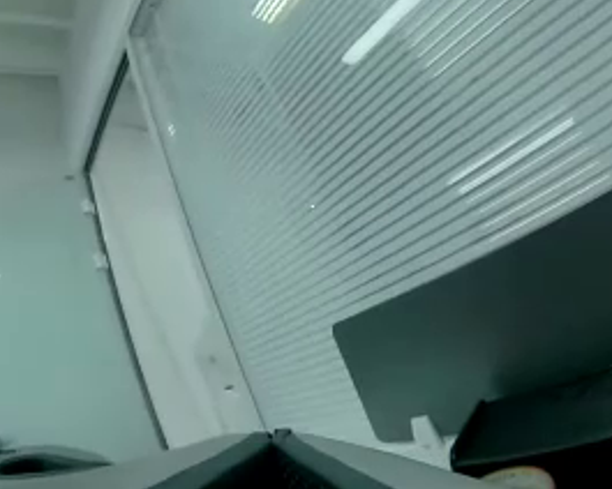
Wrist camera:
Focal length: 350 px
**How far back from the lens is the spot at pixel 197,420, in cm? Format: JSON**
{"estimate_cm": 152.3}

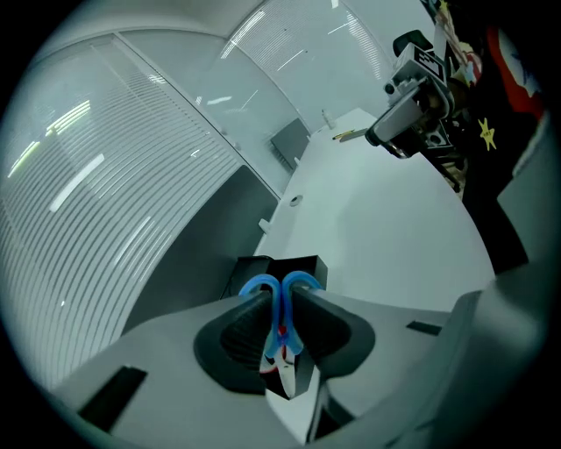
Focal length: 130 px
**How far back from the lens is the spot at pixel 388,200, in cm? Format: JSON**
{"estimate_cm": 26.2}

